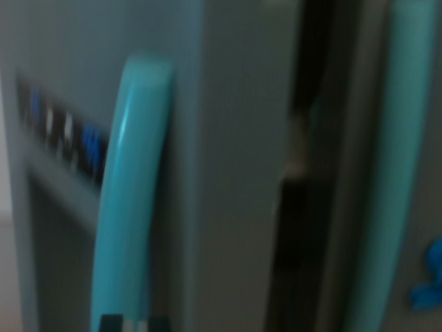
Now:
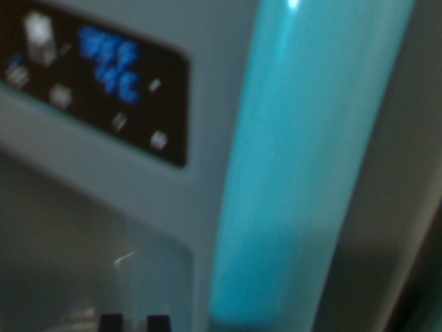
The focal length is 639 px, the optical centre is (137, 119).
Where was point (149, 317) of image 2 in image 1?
on the gripper
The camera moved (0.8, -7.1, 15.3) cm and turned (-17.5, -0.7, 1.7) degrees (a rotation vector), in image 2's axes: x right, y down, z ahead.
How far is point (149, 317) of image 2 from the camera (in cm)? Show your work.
Match in image 1: it moves with the camera, so can't triangulate
Depth ≈ 14.9 cm
